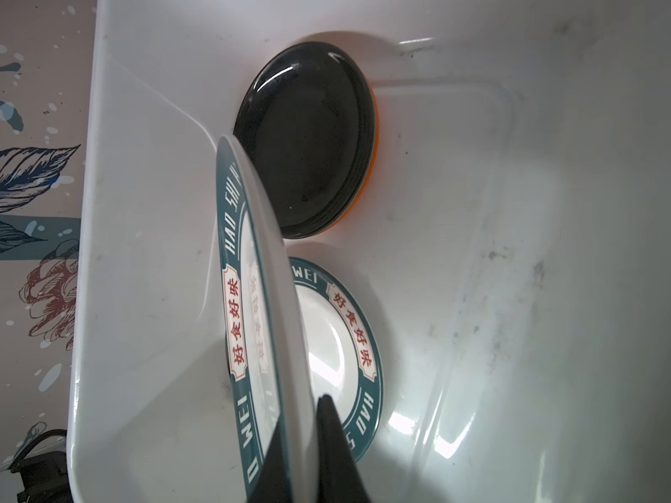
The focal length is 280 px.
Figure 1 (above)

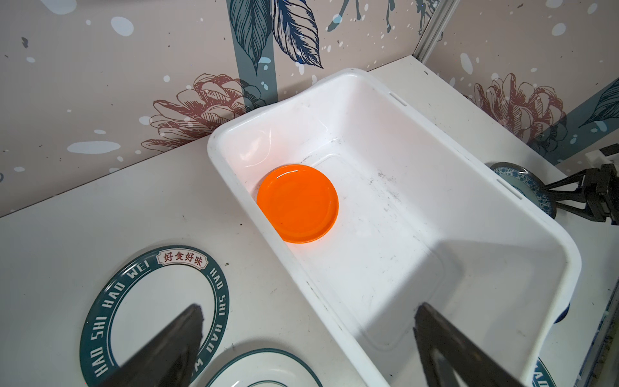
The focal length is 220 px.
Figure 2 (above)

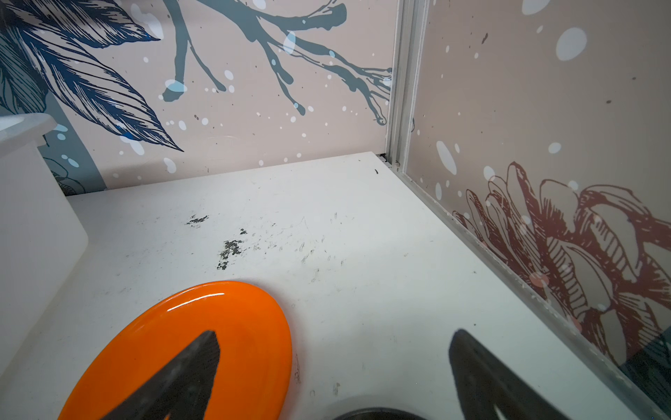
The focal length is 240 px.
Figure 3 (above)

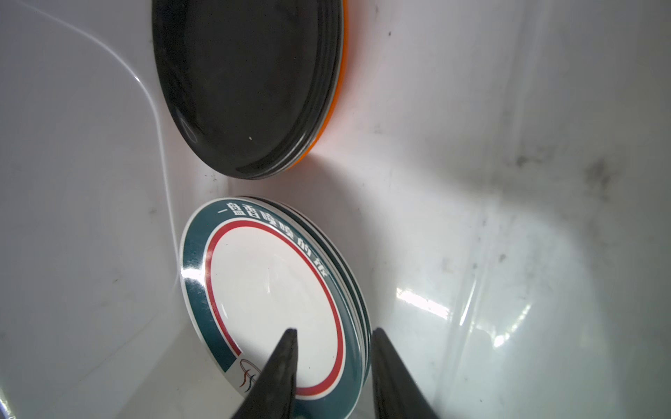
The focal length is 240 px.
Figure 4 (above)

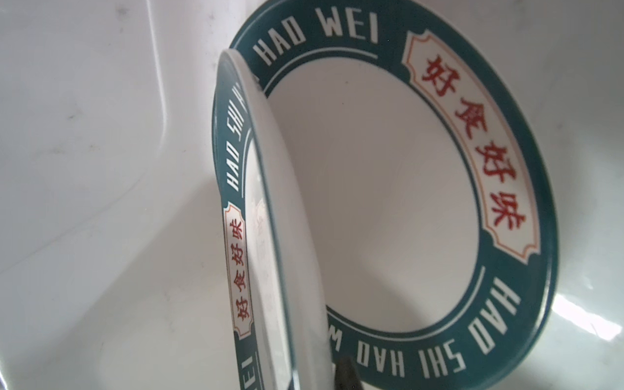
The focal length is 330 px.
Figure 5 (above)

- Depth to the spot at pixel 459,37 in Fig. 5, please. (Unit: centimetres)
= 9.6
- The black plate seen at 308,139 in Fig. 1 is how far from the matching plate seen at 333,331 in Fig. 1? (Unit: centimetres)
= 15.8
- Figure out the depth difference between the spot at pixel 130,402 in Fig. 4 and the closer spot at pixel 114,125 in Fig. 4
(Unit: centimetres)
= 4.3
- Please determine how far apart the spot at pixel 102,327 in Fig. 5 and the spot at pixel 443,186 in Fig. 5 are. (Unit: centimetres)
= 22.0
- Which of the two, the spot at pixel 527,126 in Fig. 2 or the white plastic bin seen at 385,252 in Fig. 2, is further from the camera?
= spot at pixel 527,126 in Fig. 2
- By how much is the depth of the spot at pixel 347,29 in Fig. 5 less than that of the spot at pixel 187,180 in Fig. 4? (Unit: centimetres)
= 9.7
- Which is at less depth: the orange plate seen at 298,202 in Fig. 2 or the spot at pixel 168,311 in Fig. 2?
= spot at pixel 168,311 in Fig. 2
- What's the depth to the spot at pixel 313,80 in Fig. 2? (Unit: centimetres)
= 58.0
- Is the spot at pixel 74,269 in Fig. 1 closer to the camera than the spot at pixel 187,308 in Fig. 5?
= No.
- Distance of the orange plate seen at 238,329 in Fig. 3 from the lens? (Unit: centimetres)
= 20.7
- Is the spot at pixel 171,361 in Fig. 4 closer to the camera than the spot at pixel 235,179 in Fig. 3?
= Yes.
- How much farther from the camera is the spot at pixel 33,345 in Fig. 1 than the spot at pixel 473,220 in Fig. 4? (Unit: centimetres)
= 42.4
